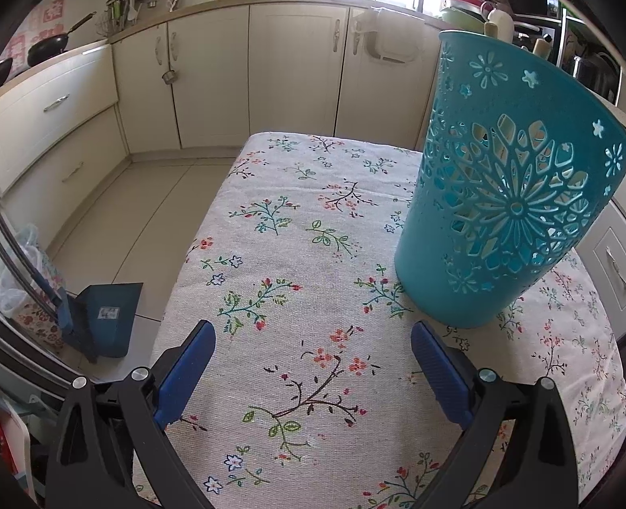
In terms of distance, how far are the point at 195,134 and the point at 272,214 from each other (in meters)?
1.065

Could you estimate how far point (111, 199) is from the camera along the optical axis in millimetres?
847

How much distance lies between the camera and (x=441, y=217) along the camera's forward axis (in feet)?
0.361

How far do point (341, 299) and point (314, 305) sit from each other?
0.018 m

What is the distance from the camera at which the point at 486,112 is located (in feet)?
0.208

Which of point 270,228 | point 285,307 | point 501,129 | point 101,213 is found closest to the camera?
point 501,129

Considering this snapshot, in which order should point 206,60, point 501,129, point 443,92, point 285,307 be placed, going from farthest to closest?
point 206,60 > point 285,307 > point 443,92 > point 501,129

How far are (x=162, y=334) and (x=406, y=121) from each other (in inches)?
42.20

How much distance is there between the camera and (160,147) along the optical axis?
39.37 inches

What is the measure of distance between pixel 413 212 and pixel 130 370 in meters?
0.672

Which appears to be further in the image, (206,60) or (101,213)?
(101,213)

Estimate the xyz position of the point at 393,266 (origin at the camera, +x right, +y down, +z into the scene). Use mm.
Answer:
(59, 9, 174)

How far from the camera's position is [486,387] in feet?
0.184

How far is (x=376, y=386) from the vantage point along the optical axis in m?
0.117

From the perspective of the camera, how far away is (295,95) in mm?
833

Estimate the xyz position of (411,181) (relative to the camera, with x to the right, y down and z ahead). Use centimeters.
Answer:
(11.2, -8.3, 25.8)

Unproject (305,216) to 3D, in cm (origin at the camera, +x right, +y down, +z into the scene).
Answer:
(-0.6, -3.0, 19.8)

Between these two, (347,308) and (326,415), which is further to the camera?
(347,308)

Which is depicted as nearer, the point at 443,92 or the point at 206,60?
the point at 443,92

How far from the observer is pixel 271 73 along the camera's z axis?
76.2 centimetres

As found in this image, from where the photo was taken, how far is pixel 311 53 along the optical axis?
2.270ft

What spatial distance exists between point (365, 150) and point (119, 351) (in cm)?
69.6

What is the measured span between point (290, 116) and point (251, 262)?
0.941 m
